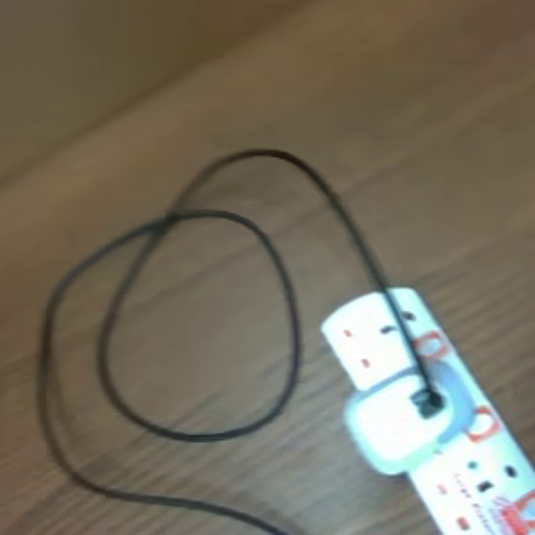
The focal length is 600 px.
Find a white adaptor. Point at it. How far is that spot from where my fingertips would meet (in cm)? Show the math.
Where the fingertips would meet: at (276, 490), depth ~ 9.5 cm
White adaptor: at (450, 447), depth ~ 35.6 cm
Forward = object depth - fingertip depth = 35.6 - 9.5 = 26.1 cm
Right of the fingertips ~ 10.3 cm
Down from the fingertips ~ 7.0 cm
Straight-line distance = sqrt(forward**2 + right**2 + down**2) = sqrt(26.1**2 + 10.3**2 + 7.0**2) = 28.9 cm
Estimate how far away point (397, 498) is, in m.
0.380
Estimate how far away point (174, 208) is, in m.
0.478
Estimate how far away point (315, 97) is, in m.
0.477
